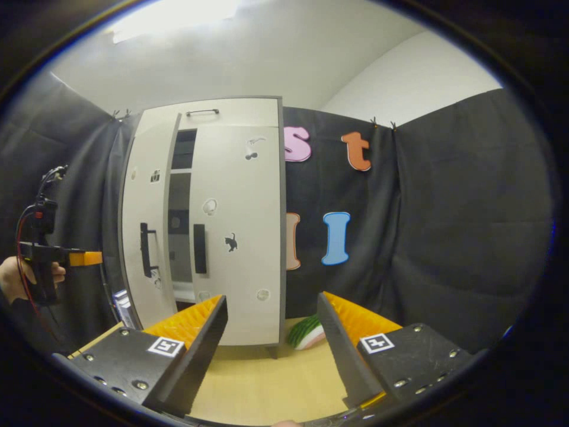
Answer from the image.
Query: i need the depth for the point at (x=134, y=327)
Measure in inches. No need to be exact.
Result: About 15 in.
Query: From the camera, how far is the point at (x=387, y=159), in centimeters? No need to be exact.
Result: About 107 cm.
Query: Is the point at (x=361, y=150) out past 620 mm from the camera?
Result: Yes.
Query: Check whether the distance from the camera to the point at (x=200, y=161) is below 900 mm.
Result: Yes.
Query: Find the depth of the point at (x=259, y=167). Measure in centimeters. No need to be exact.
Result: About 54 cm.
